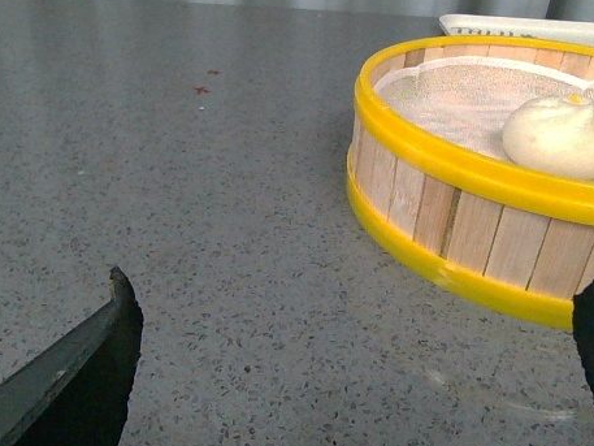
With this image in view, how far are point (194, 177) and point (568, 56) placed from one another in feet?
0.87

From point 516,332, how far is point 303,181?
5.76 inches

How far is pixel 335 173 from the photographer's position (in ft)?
1.04

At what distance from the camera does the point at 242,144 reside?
0.34 m

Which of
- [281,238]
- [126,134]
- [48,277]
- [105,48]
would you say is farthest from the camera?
[105,48]

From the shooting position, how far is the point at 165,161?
32.3 cm

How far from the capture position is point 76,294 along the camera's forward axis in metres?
0.22

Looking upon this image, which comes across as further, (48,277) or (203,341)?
(48,277)

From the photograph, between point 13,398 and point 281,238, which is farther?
point 281,238

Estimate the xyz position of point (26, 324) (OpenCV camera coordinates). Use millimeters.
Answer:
(-106, 40, 206)

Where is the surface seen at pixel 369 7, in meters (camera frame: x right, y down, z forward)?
(0.103, -0.304, 0.716)

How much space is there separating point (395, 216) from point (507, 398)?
91mm

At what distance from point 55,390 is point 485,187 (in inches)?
6.57

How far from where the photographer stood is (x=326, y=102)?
0.41 meters

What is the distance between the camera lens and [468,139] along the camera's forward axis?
0.30 m

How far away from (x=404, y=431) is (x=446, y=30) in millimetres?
552

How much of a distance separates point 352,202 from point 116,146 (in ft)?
0.54

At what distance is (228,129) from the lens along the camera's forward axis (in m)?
0.37

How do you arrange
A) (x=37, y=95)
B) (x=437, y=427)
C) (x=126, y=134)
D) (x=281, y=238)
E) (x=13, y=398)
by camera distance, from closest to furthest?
1. (x=13, y=398)
2. (x=437, y=427)
3. (x=281, y=238)
4. (x=126, y=134)
5. (x=37, y=95)

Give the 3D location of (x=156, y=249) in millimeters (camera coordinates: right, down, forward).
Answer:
(-67, 12, 249)

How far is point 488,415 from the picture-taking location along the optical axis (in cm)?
17.9

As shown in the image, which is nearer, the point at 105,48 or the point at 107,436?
the point at 107,436

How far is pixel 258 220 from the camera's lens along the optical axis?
272 millimetres
